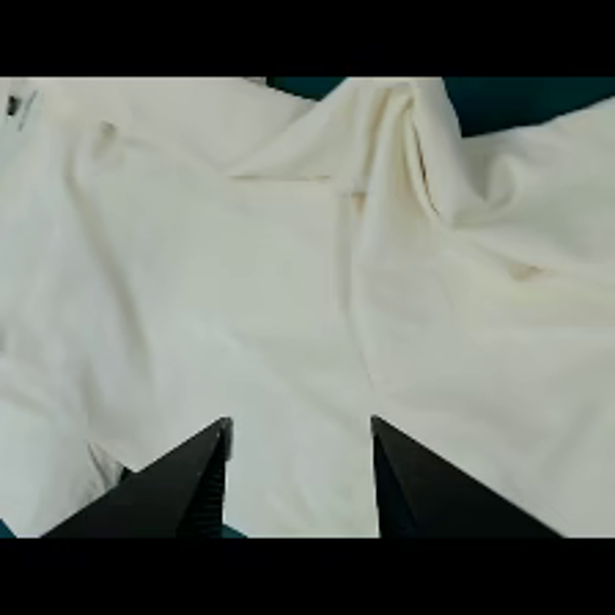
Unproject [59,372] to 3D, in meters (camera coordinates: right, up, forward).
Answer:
(-0.186, -0.027, 0.564)

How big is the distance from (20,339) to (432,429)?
14.68 inches

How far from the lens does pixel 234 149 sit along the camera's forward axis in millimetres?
481

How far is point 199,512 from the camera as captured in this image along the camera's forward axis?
0.13 metres

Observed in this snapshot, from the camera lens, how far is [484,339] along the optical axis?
1.361 feet

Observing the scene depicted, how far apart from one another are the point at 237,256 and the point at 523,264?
206mm

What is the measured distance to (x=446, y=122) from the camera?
1.334 ft

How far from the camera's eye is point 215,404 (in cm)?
51.1

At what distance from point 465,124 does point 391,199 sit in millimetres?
68

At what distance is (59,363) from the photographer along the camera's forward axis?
1.843 feet

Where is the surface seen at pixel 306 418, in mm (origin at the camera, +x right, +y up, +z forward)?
(30, -59, 477)

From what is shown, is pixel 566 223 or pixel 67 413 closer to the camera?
pixel 566 223

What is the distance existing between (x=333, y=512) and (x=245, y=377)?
0.401 feet

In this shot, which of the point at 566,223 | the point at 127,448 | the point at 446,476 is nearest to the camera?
the point at 446,476

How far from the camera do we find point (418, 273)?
42.9 centimetres

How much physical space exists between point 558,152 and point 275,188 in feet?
0.62

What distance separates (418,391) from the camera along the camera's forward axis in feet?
1.43

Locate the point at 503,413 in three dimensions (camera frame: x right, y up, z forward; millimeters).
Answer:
(156, -47, 414)

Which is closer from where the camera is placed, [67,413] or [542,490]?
[542,490]

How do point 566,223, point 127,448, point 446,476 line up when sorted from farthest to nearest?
point 127,448, point 566,223, point 446,476

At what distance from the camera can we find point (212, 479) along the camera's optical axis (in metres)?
0.14

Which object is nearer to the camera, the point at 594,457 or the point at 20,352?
the point at 594,457

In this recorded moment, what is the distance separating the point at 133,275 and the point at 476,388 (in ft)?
0.94
